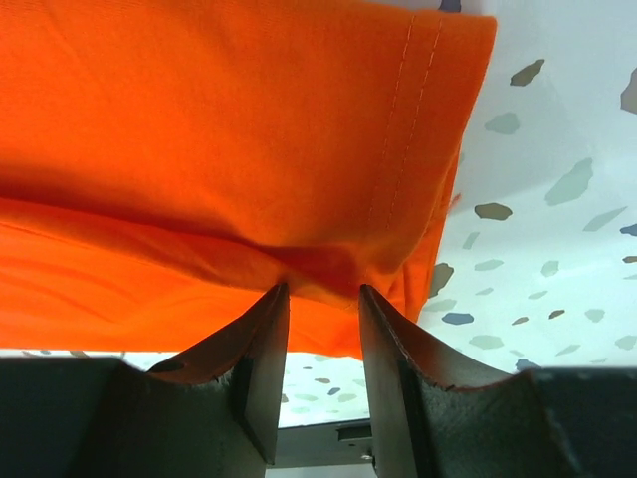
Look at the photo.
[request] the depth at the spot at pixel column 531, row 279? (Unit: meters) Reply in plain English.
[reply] It's about 0.172 m away.
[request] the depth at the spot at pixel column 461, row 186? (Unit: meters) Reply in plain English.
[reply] It's about 0.136 m away.
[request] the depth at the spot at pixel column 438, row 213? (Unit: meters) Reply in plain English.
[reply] It's about 0.140 m away.
